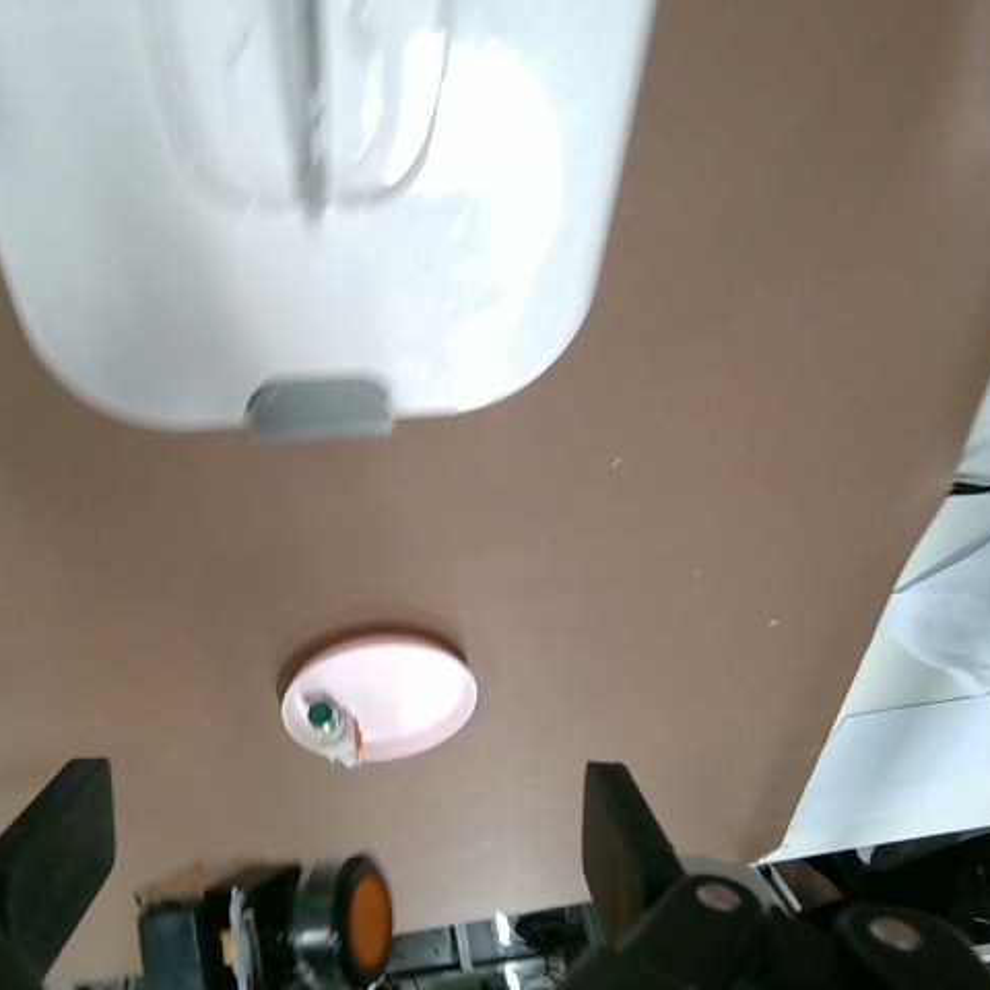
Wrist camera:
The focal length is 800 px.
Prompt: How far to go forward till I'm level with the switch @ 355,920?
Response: Something like 129 mm.

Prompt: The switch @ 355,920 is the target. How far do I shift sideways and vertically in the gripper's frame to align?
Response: It's 6 mm left and 108 mm down.

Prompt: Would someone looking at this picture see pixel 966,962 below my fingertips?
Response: Yes.

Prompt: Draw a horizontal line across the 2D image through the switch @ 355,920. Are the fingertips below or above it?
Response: In the 2D image, the fingertips are above the switch @ 355,920.

